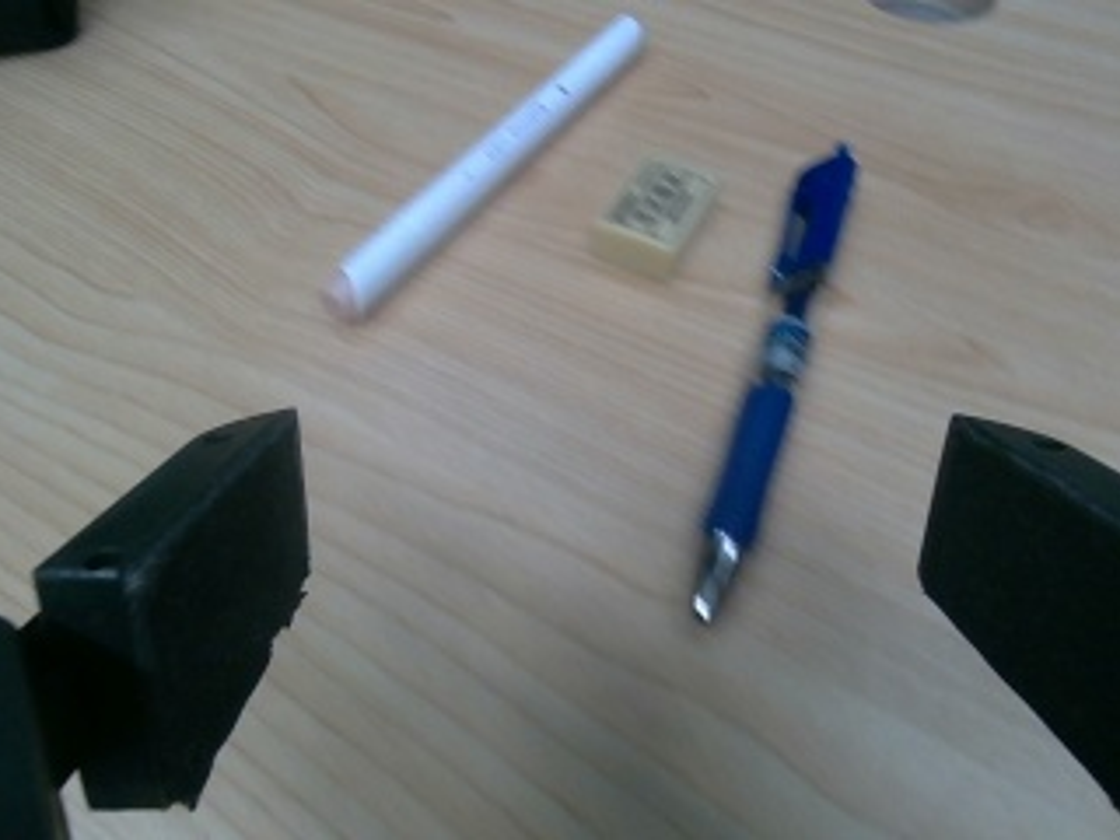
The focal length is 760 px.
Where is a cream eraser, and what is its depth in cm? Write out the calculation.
Position in the image: (649, 222)
Opposite edges: (617, 193), (688, 237)
Size in pixels = √((688 − 617)² + (237 − 193)²) = 84 px
True size ≈ 2.2 cm
Depth = focal length × true size / size in pixels = 760 × 2.2 / 84 = 19.9 cm
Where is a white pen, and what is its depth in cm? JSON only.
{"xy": [442, 204], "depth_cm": 20.1}
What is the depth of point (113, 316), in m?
0.194
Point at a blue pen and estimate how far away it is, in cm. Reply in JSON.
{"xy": [824, 183], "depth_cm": 20.4}
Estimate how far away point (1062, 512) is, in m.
0.074
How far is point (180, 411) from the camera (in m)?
0.177
